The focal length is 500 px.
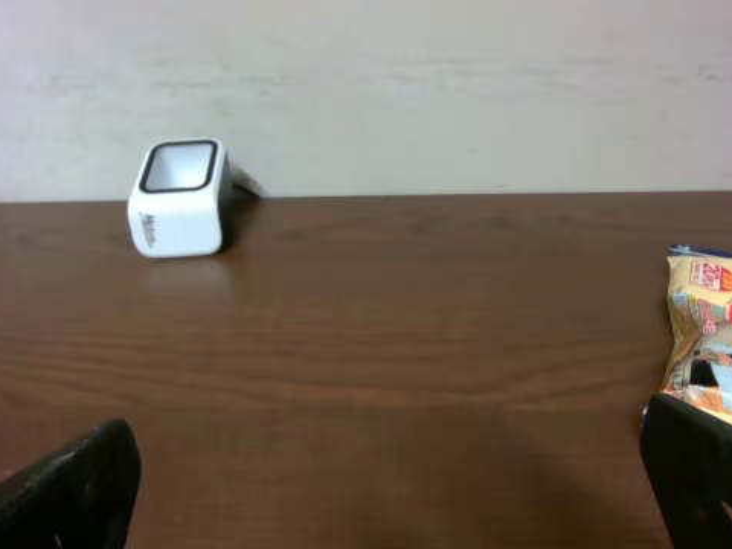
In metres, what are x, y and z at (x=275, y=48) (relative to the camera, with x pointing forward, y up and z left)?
(0.523, 0.240, 0.096)

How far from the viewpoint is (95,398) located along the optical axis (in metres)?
0.342

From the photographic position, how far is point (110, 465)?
8.2cm

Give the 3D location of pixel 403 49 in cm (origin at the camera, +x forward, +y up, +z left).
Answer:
(51.4, 23.6, -3.9)

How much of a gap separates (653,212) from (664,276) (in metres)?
0.140

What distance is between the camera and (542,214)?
551 mm

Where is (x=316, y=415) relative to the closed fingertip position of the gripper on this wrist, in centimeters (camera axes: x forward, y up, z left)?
(22.5, -5.6, 3.4)

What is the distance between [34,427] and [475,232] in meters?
0.412

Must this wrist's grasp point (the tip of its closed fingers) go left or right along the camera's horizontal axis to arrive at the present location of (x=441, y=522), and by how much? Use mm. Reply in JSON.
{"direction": "right", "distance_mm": 37}

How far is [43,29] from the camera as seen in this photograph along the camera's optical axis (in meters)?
0.532

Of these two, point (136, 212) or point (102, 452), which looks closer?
point (102, 452)

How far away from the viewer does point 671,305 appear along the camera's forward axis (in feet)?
1.207

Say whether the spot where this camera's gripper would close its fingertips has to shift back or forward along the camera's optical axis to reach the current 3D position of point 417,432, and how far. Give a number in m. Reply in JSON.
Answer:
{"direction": "forward", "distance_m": 0.209}

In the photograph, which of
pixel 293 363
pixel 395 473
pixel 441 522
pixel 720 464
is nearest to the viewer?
pixel 720 464

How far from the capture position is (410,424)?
0.309m

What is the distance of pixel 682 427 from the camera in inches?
3.10

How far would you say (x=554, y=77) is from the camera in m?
0.518

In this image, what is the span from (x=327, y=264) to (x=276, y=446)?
0.213 m

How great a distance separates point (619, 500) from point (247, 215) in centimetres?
46.6

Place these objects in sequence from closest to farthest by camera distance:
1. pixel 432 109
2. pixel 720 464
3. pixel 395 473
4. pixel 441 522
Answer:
pixel 720 464
pixel 441 522
pixel 395 473
pixel 432 109

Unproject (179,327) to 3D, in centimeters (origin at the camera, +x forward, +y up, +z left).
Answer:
(40.7, -4.3, 15.2)

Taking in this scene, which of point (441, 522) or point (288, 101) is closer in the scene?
point (441, 522)

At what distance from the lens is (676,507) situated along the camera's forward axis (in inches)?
3.28

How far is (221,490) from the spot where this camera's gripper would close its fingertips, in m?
0.217

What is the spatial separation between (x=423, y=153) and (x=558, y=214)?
6.65 inches

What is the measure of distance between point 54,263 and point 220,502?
362 mm
